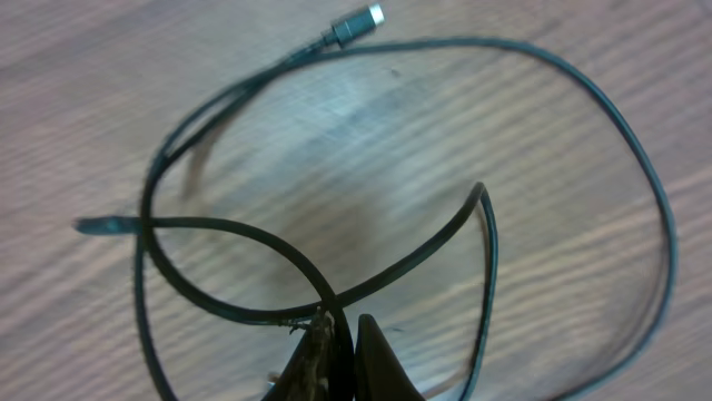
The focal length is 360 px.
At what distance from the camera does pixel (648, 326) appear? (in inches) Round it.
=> 9
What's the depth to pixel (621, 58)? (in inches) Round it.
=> 8
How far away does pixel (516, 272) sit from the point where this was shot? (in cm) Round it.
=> 21
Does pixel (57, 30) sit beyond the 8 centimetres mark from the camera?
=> Yes
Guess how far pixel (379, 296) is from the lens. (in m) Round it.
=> 0.21
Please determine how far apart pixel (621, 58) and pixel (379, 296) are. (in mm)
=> 199
